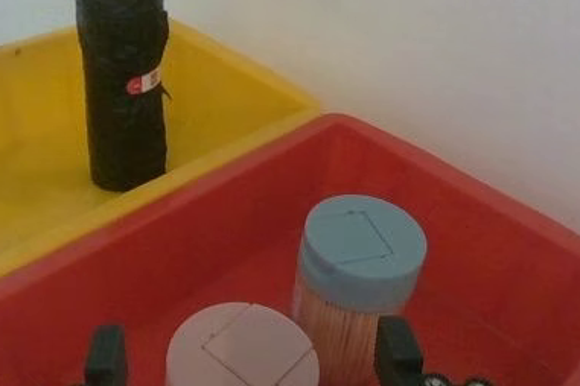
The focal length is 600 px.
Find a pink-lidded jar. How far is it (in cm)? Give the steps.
Pixel: (251, 357)
Edges: (165, 382), (317, 382)
Size in the image = 317 - 165 = 152 px
Physical size ≈ 4.8 cm
Depth = focal length · physical size / size in the image = 600 · 4.8 / 152 = 18.9 cm
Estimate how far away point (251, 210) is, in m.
0.32
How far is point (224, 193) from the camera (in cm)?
29.1
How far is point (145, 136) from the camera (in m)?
0.36
